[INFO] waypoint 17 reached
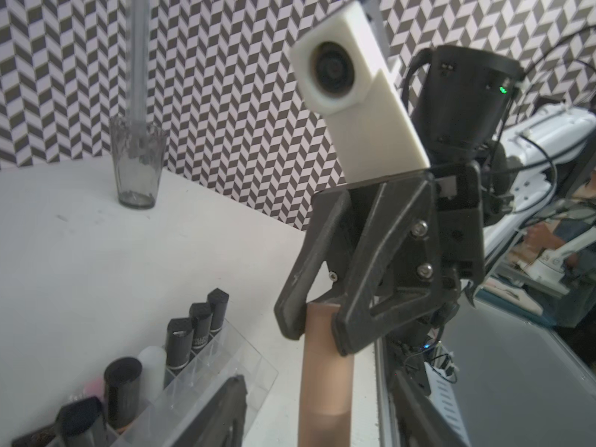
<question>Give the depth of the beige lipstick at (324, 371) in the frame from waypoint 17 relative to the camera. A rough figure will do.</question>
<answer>I'd say 9cm.</answer>
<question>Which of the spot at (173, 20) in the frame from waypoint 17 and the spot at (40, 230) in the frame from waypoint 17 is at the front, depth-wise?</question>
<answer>The spot at (40, 230) in the frame from waypoint 17, by the look of it.</answer>
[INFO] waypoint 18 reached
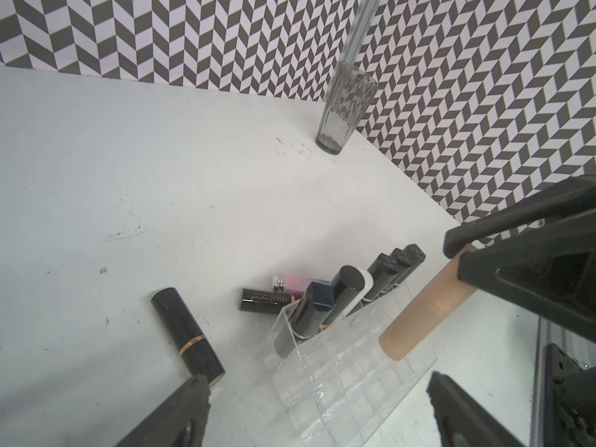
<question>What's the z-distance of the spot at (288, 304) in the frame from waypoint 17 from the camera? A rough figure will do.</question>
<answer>Around 11cm.</answer>
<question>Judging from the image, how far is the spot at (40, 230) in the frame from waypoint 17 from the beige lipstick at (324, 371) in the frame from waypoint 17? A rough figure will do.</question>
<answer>Approximately 49cm.</answer>
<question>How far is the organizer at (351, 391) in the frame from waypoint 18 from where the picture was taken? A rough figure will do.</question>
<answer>Approximately 22cm.</answer>
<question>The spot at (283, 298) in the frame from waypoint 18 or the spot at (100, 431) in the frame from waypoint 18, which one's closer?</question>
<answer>The spot at (100, 431) in the frame from waypoint 18 sits closer.</answer>
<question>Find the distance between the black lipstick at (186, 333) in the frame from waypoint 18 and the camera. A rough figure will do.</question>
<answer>Its depth is about 20cm.</answer>
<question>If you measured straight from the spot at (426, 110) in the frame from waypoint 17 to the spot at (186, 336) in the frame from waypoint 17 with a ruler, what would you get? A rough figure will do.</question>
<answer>26cm or so.</answer>
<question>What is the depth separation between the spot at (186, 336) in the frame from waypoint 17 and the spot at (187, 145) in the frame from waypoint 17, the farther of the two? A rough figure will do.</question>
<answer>by 50cm</answer>
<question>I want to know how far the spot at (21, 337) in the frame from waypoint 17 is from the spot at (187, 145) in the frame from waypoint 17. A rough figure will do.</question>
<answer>They're about 56cm apart.</answer>
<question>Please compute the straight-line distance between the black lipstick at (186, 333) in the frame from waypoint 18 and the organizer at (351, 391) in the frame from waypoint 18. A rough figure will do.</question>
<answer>It's about 15cm.</answer>
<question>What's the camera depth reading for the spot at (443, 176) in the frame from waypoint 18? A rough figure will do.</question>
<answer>62cm.</answer>
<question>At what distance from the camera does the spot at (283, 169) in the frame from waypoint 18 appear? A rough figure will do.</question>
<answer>Roughly 44cm from the viewpoint.</answer>
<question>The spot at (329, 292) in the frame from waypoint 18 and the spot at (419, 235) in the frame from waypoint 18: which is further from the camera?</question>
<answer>The spot at (419, 235) in the frame from waypoint 18 is deeper.</answer>
